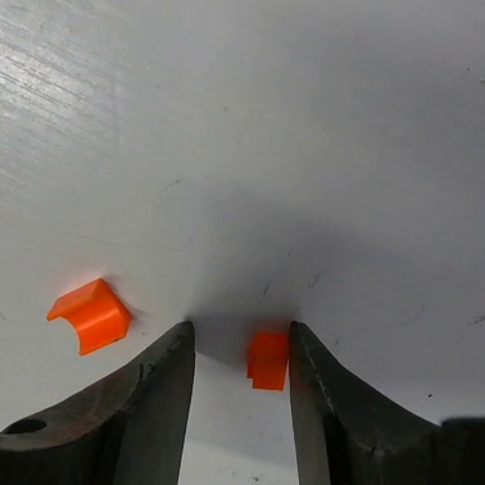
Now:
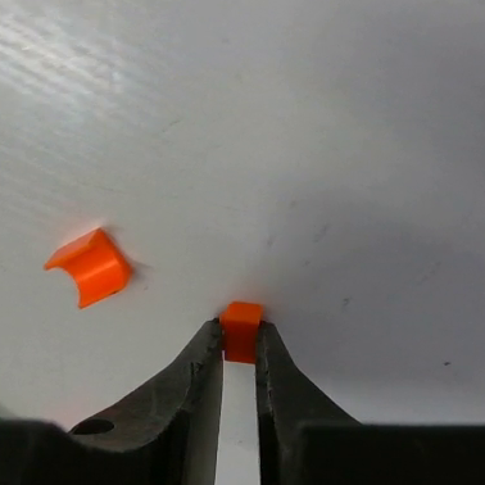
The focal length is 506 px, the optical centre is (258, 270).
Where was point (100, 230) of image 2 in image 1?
[101, 280]
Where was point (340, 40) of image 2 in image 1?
[334, 109]
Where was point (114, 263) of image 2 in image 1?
[115, 312]
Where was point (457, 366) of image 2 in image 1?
[439, 397]
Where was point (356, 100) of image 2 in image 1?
[347, 162]
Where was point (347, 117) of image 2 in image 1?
[339, 177]
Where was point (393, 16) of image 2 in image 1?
[382, 89]
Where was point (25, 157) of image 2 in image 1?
[27, 213]
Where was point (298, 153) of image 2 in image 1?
[293, 209]
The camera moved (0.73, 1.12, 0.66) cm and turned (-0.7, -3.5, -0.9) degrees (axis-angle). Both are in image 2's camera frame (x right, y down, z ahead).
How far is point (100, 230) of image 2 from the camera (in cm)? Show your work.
Same point in image 1: (101, 280)
Lens distortion: small
Without the rotation = (101, 280) rotated by (0.7, 3.5, 0.9) degrees = (134, 272)
Shift in y = 272 - 230 = 42 px
Pixels from centre = 272 - 270 = 2 px
Depth = (focal length * move down - pixels from centre * move ahead) / shift = (506 * 1.12 - 2 * 0.66) / 42 = (566.72 - 1.32) / 42 = 565.4 / 42 = 13.5 cm
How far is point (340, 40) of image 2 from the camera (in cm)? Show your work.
Same point in image 1: (334, 109)
Lens distortion: small
Without the rotation = (334, 109) rotated by (0.7, 3.5, 0.9) degrees = (369, 102)
Shift in y = 102 - 40 = 62 px
Pixels from centre = 102 - 270 = -168 px
Depth = (focal length * move down - pixels from centre * move ahead) / shift = (506 * 1.12 - (-168) * 0.66) / 62 = (566.72 - (-110.88)) / 62 = 677.6 / 62 = 10.9 cm
